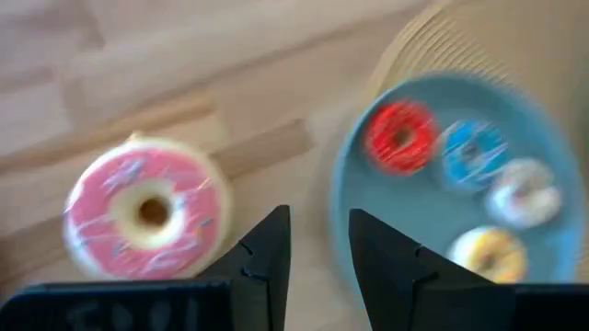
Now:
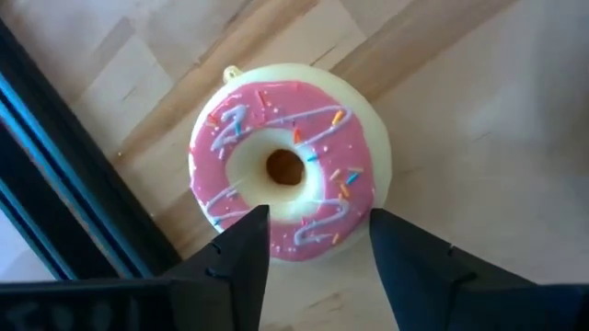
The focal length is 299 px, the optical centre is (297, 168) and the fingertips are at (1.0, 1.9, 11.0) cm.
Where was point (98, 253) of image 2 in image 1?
out of view
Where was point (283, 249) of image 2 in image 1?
[140, 270]
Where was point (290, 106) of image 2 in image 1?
[176, 168]
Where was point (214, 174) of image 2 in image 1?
[98, 203]
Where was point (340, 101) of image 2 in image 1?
[209, 174]
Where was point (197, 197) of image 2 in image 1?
[70, 220]
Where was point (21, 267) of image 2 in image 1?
out of view
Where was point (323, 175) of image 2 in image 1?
[186, 217]
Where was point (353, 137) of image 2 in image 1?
[211, 195]
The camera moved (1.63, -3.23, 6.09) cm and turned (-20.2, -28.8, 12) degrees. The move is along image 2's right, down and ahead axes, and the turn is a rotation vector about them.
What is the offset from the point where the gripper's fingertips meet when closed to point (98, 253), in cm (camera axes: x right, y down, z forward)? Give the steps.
Same point in image 1: out of view, so can't triangulate
Depth by eye ≈ 18.1 cm
Right of the camera ≈ -12.2 cm
Down from the camera ≈ 5.2 cm
Offset = (right, down, depth) − fingertips = (-12.2, 5.2, 18.1) − (1.0, 1.9, 11.0) = (-13.2, 3.3, 7.1) cm
Is that point where the fingertips would close? no
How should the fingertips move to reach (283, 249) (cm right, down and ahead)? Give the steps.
Same point in image 1: (140, 270)
Lens distortion: small
Without the rotation = (140, 270) rotated by (20.2, 28.8, -12) degrees = (317, 166)
Shift in y = 166 − 249 = -83 px
Pixels from centre = 166 − 168 = -2 px
Depth = (focal length × move down − pixels from centre × move ahead) ÷ shift = (299 × (-3.23) − (-2) × 6.09) ÷ (-83) = (-965.77 − (-12.18)) ÷ (-83) = -953.59 ÷ (-83) = 11.5 cm
Right of the camera = (x − centre x) × depth ÷ focal length = (283 − 297) × 11.5 ÷ 299 = -0.5 cm
Down from the camera = (y − centre y) × depth ÷ focal length = (249 − 168) × 11.5 ÷ 299 = 3.1 cm
Offset = (right, down, depth) − fingertips = (-0.5, 3.1, 11.5) − (1.0, 1.9, 11.0) = (-1.5, 1.2, 0.5) cm
Is that point where the fingertips would close? maybe
